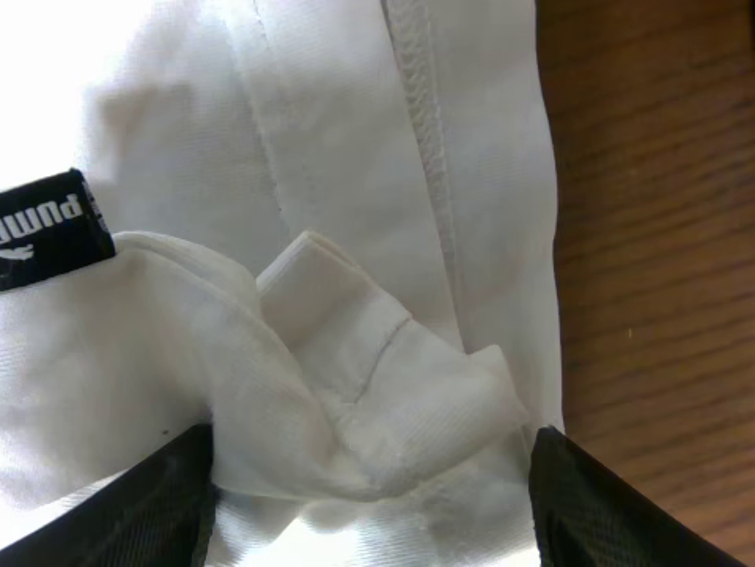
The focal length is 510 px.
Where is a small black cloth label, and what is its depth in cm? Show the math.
Location: (25, 233)
Endpoints: (11, 189), (38, 281)
Span in pixels = sqrt((38 - 11)^2 + (281 - 189)^2) = 96 px
Actual span ≈ 1.5 cm
Depth = focal length * actual span / span in pixels = 510 * 1.5 / 96 = 8.0 cm
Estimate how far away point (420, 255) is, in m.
0.090
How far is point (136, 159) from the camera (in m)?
0.085
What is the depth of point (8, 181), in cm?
8.5
